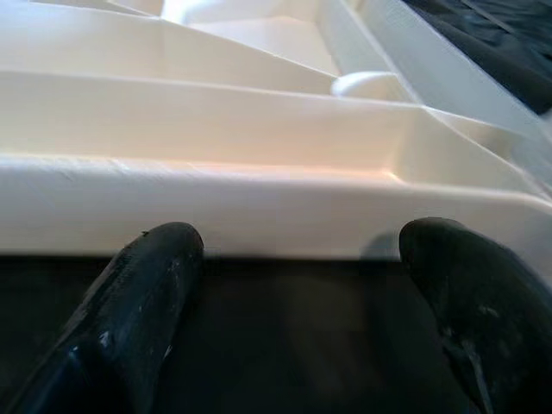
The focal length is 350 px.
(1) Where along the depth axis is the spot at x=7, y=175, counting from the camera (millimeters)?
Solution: 85
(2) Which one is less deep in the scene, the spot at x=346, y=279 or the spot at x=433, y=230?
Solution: spot at x=433, y=230
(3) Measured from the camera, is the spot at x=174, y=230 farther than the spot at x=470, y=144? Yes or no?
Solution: No.
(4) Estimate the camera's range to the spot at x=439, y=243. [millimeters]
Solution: 84
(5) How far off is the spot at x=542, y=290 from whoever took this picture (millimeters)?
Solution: 62
